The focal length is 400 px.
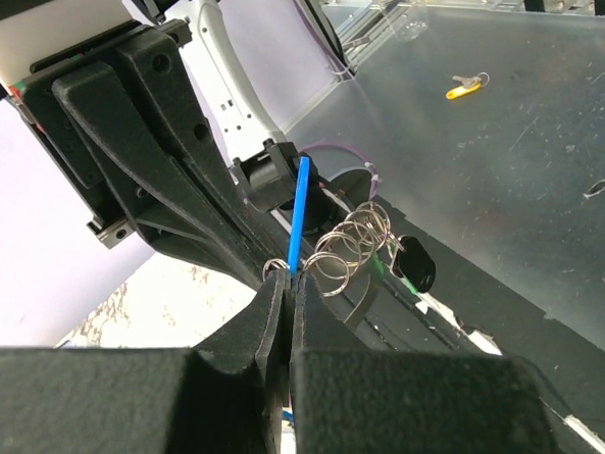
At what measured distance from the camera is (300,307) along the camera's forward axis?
10.3 centimetres

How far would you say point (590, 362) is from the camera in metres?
0.309

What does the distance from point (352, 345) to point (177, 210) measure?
11.9 centimetres

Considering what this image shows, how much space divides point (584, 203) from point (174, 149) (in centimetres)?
39.6

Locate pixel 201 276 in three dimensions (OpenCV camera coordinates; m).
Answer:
(-0.166, 0.082, 0.659)

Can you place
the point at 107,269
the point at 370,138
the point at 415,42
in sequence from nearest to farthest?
the point at 370,138
the point at 415,42
the point at 107,269

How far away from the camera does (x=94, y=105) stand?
151 mm

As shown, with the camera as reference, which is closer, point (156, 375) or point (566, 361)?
point (156, 375)

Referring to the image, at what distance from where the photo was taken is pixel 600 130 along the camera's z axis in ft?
1.399

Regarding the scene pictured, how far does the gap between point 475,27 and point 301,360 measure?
0.776 m

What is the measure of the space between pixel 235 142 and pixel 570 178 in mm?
372

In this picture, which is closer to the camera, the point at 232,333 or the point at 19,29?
the point at 232,333

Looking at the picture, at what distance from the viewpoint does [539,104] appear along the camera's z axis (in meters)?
0.493

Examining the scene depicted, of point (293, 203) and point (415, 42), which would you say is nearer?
point (293, 203)

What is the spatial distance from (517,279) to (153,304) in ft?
1.847

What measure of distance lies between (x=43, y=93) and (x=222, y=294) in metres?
0.481

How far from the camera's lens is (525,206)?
420mm

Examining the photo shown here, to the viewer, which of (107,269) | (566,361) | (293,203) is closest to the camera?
(566,361)

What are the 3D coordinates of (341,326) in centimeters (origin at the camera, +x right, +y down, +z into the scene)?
(0.9, 2.3, 9.0)

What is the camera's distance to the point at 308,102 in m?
0.801

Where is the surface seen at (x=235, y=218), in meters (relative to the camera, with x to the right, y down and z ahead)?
(-0.031, -0.004, 0.185)

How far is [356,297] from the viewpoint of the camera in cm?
46.5

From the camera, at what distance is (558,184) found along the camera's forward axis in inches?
16.36
